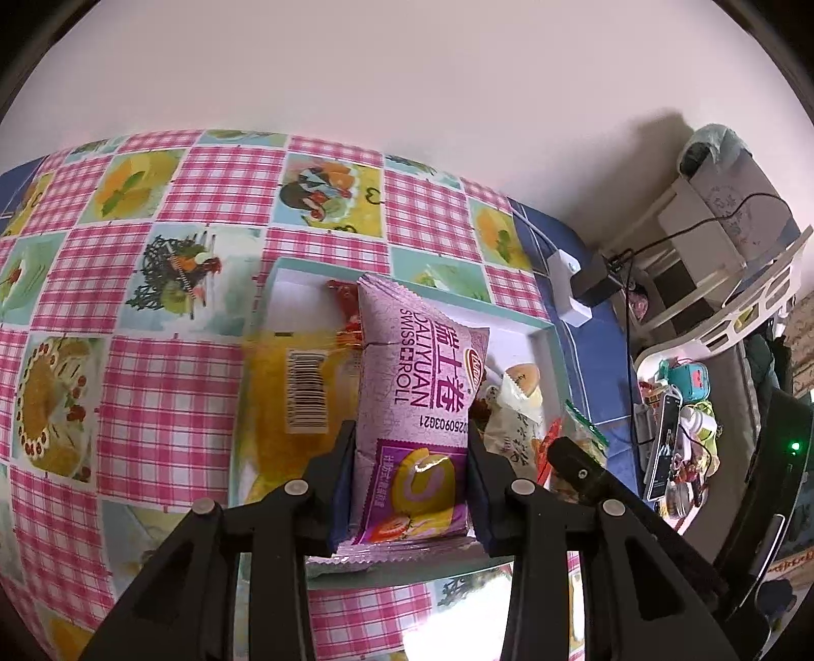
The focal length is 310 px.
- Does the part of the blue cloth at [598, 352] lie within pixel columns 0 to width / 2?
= no
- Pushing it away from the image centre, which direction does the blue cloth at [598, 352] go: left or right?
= right
